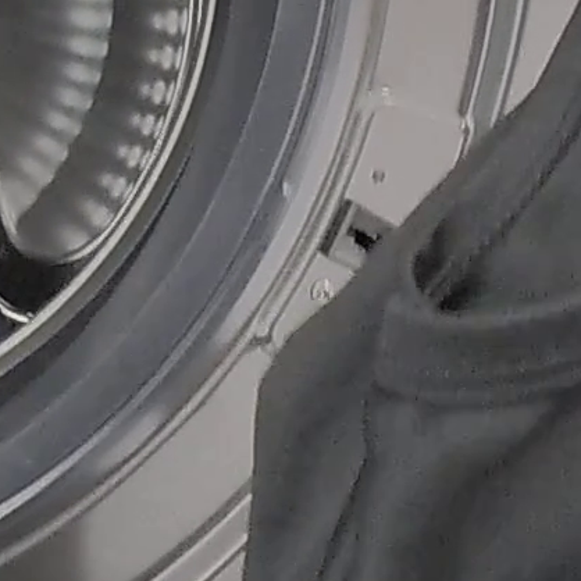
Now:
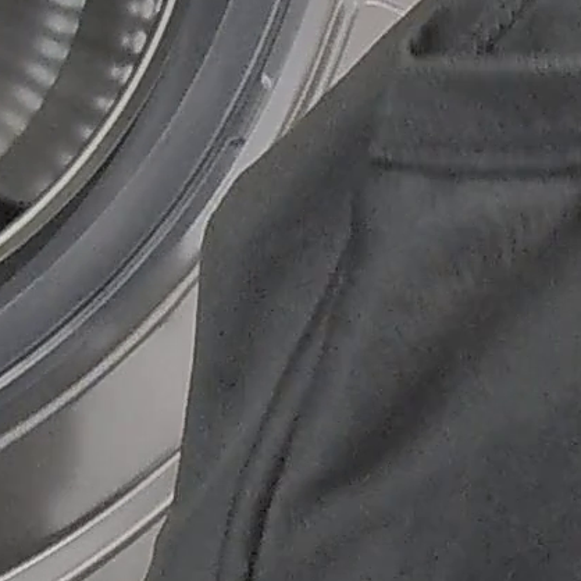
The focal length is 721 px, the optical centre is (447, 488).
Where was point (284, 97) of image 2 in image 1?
[312, 199]
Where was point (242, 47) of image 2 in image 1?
[271, 155]
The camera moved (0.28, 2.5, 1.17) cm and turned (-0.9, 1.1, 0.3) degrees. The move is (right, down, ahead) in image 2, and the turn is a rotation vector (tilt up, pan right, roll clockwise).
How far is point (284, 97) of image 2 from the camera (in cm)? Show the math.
In image 1: (312, 199)
Lens distortion: too large to triangulate
Depth by eye ≈ 19.8 cm
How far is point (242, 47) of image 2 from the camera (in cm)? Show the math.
In image 1: (271, 155)
Lens distortion: too large to triangulate
Depth by eye ≈ 17.9 cm
